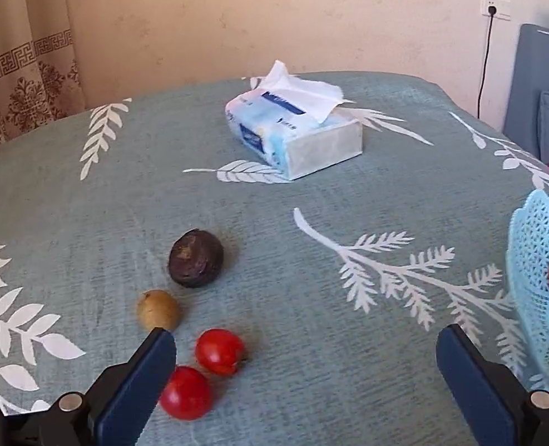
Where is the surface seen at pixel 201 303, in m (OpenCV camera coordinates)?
(-0.049, 0.052, 0.218)

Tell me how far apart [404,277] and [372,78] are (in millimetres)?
373

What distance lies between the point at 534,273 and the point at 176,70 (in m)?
1.069

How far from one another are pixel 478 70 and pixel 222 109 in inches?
49.50

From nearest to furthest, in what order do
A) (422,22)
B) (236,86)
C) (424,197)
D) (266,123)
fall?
(424,197), (266,123), (236,86), (422,22)

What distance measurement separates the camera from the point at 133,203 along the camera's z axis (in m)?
0.302

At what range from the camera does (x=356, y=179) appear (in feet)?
1.013

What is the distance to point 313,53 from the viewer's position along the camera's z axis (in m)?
1.030

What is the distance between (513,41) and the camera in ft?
3.510

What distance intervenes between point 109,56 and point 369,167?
0.965m

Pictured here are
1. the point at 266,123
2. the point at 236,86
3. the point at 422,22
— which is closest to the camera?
the point at 266,123

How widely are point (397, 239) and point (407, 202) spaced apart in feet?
0.163

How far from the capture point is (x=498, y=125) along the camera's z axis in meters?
1.320

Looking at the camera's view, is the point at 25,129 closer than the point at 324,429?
No

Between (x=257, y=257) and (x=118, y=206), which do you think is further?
(x=118, y=206)

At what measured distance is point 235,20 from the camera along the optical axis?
36.40 inches

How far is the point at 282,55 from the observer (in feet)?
3.344

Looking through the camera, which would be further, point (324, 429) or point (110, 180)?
point (110, 180)

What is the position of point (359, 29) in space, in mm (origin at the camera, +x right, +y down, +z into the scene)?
(272, -658, 1000)

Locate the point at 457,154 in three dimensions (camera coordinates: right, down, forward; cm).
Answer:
(20.4, -7.9, 34.1)

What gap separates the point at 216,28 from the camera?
0.927 meters

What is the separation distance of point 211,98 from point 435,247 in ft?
1.140

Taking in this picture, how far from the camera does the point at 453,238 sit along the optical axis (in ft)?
0.811
